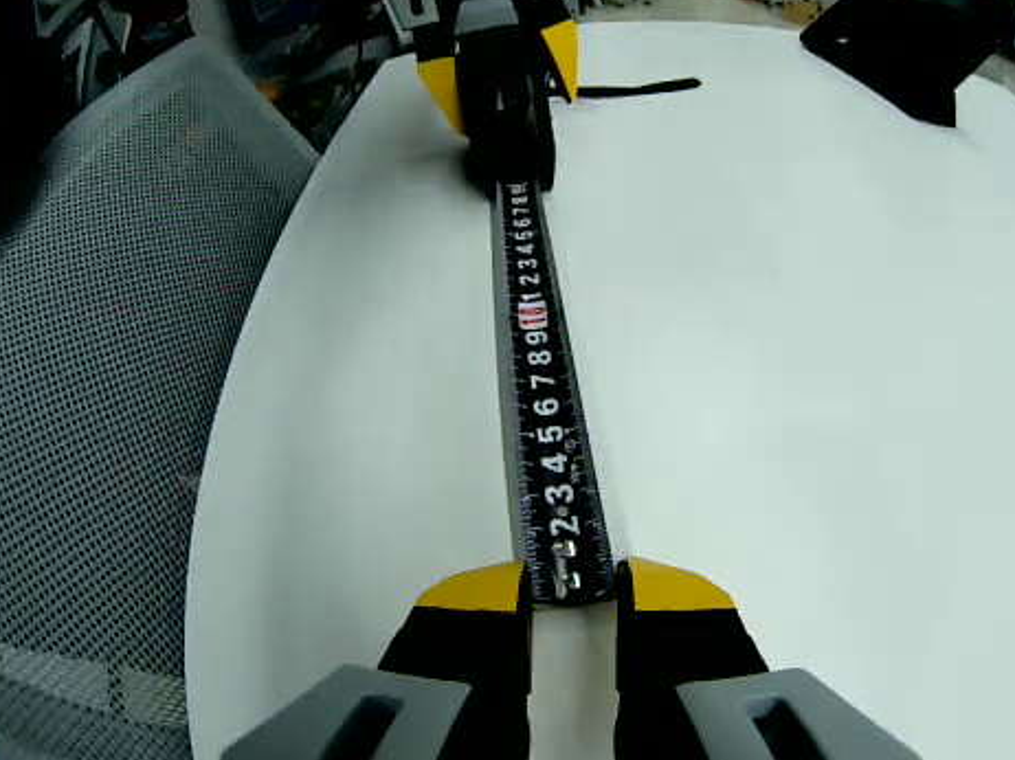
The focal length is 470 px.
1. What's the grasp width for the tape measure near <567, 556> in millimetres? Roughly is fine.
about 25 millimeters
